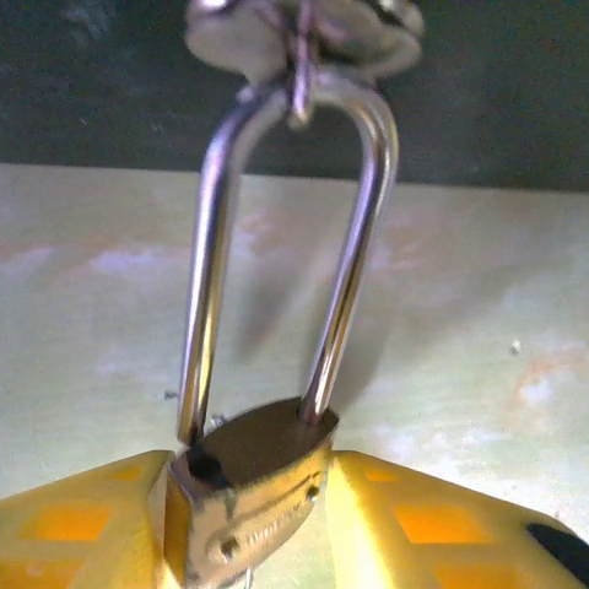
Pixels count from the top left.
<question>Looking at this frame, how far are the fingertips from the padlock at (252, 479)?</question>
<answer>Around 2.0 centimeters, I'd say.</answer>
